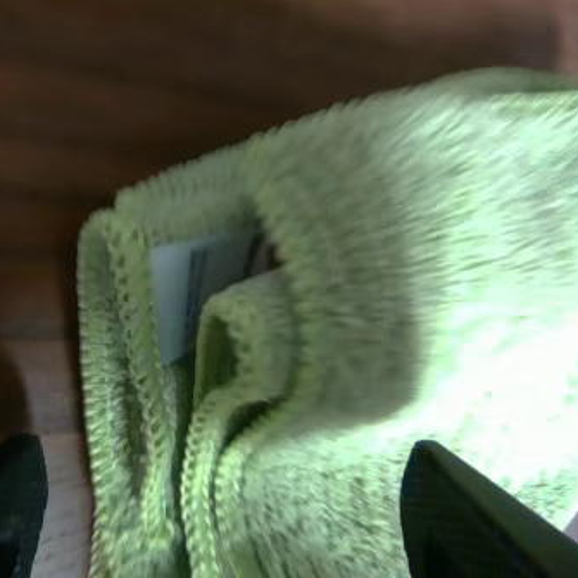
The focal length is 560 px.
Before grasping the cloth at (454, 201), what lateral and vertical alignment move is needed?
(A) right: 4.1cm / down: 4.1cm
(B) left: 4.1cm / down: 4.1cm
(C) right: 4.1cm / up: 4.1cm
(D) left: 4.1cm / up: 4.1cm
C
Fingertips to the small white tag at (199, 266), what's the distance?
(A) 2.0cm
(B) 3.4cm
B
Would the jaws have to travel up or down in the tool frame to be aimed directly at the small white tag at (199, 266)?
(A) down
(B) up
B
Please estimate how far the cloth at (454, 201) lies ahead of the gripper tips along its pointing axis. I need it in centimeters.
1.9cm
